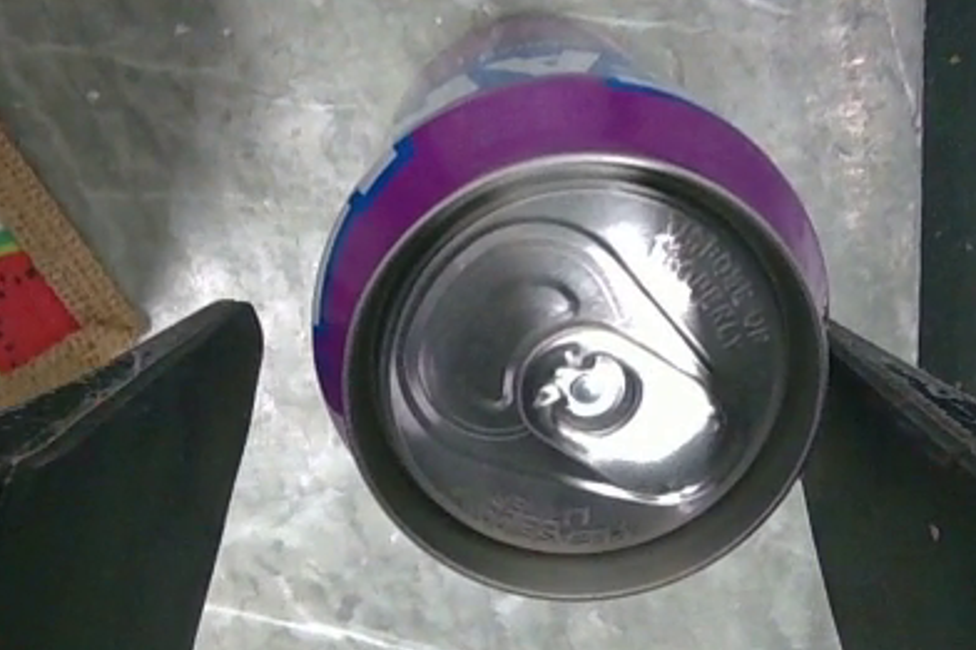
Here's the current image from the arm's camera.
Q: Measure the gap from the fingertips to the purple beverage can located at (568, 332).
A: approximately 4 cm
